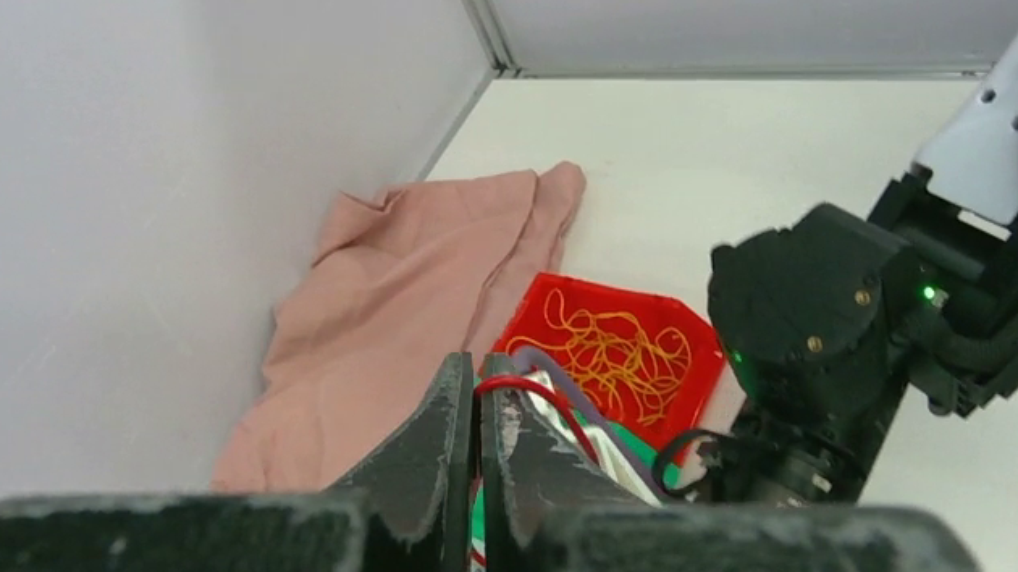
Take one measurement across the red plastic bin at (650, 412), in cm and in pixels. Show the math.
Physical span ≈ 18.4 cm
Edge pixels: (529, 291), (709, 400)
Span in the image = √((709 - 529)² + (400 - 291)²) = 210 px
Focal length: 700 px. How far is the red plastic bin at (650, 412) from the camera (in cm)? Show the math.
Distance = focal length · physical span / span in the image = 700 · 18.4 / 210 = 61.3 cm
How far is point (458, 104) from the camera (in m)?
1.033
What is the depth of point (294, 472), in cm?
66.4
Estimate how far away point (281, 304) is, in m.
0.821
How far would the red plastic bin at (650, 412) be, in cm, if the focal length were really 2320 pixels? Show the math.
Distance = focal length · physical span / span in the image = 2320 · 18.4 / 210 = 203.3 cm
